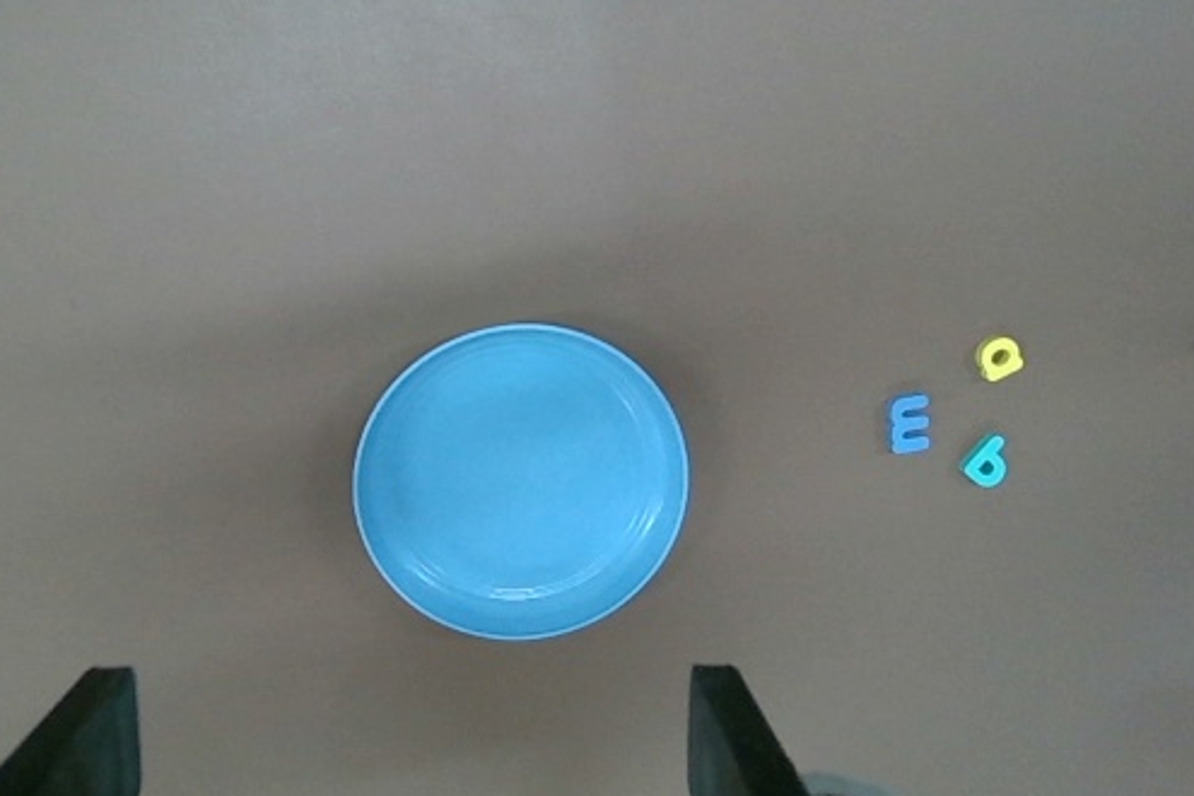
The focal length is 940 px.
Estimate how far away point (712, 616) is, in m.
0.60
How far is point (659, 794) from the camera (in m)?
0.63
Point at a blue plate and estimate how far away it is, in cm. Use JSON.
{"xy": [524, 454], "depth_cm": 56.5}
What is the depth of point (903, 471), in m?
0.59
